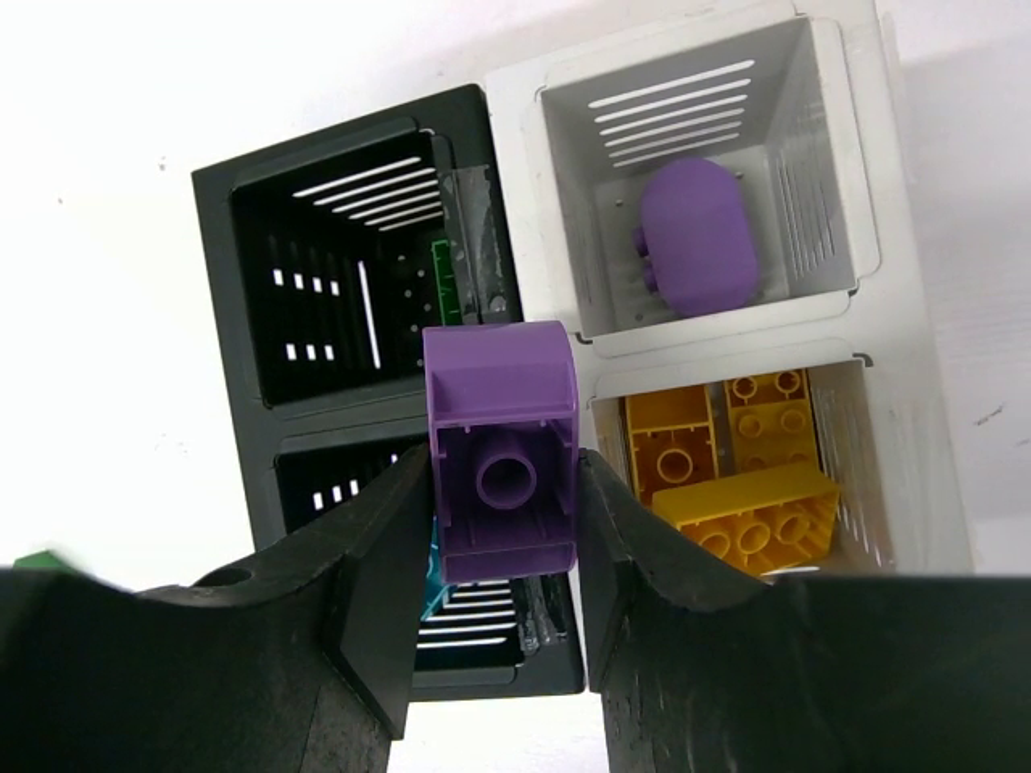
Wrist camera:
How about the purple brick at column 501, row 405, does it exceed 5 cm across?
no
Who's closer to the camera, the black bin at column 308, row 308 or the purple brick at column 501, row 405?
the purple brick
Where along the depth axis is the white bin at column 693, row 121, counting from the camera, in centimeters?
approximately 22.5 cm
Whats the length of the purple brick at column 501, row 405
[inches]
approximately 2.4 in
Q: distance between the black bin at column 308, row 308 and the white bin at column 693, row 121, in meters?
approximately 0.161 m
